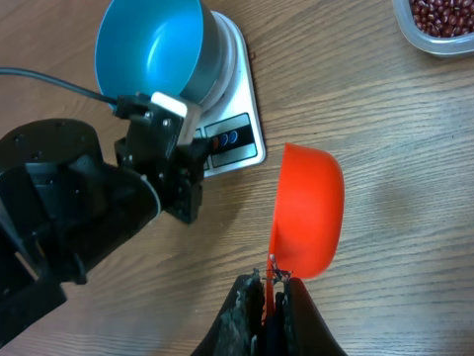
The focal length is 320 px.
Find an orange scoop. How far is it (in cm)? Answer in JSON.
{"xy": [309, 197], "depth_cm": 12.3}
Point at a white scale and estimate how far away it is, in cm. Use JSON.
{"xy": [221, 119], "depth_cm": 40.4}
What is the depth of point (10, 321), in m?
0.221
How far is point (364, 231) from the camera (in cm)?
34.5
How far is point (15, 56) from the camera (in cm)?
66.1
